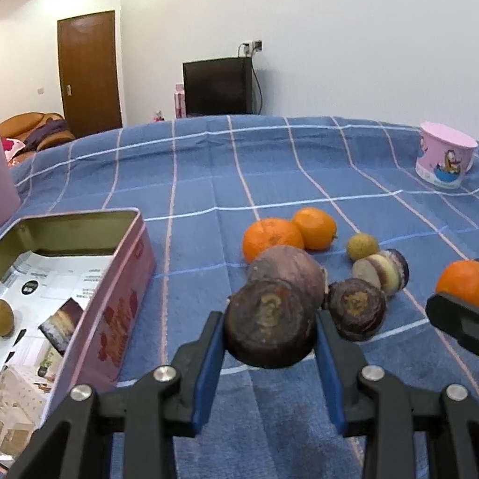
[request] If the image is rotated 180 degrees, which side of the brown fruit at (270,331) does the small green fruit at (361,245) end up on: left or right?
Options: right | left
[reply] left
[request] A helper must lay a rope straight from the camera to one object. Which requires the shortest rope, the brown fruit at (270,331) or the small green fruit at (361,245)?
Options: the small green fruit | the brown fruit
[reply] the brown fruit
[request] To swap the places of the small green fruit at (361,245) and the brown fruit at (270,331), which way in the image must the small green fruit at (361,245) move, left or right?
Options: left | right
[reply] left
